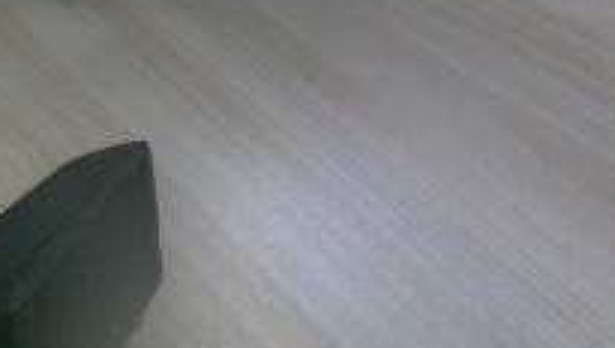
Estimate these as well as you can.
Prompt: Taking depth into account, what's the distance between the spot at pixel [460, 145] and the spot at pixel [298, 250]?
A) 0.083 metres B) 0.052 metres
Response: B) 0.052 metres

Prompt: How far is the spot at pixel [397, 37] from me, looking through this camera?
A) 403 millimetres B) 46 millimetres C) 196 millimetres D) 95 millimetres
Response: C) 196 millimetres

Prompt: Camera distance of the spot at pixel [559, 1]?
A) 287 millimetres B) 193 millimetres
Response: B) 193 millimetres

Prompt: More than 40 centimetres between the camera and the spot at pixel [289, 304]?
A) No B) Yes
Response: A) No

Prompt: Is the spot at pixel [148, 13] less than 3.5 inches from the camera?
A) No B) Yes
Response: A) No

